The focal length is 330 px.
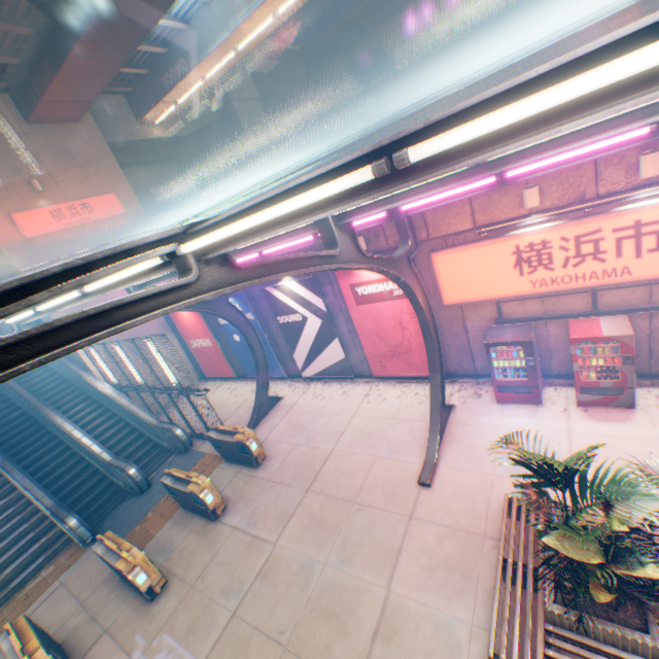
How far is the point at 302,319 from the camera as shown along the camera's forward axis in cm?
1282

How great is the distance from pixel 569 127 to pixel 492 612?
249 inches

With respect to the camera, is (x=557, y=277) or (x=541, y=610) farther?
(x=557, y=277)

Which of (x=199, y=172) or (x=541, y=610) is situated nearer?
(x=541, y=610)

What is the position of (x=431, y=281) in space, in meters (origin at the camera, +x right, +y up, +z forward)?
(3.01, 1.41, 9.67)

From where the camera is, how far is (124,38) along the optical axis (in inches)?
440

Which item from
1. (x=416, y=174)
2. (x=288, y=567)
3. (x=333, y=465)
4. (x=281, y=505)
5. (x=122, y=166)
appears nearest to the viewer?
(x=416, y=174)

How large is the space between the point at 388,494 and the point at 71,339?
7.65m

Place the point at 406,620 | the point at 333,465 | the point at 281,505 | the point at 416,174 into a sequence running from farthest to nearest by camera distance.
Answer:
the point at 333,465 → the point at 281,505 → the point at 406,620 → the point at 416,174

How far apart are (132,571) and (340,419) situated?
6658 mm

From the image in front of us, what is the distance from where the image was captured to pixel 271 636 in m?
6.27

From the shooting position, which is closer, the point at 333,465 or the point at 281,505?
the point at 281,505

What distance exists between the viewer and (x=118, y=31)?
1075 cm

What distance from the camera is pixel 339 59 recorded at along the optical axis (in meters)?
26.0

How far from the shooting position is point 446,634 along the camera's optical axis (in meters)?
5.39

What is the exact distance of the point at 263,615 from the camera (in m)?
6.67

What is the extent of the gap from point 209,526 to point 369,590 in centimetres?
505

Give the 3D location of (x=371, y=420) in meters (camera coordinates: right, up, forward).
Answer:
(1.36, -2.97, 10.75)

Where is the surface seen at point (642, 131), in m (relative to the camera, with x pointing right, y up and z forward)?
(5.18, 3.29, 5.46)

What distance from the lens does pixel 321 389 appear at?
13.6m

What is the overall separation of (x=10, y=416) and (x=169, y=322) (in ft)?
24.4

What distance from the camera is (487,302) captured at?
9.21m

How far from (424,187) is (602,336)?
18.8ft
